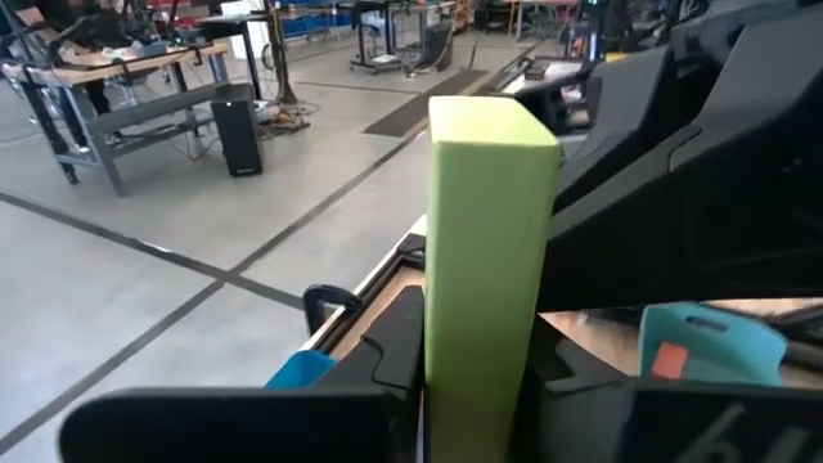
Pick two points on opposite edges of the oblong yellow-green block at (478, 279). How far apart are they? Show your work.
Physical size ~ 1.6 cm
Endpoints: (427, 278), (537, 281)
Size in the image = sqrt((537 - 427)**2 + (281 - 278)**2) = 110 px
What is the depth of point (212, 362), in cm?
167.1
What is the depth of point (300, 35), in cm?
576.0
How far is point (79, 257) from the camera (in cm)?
232.0
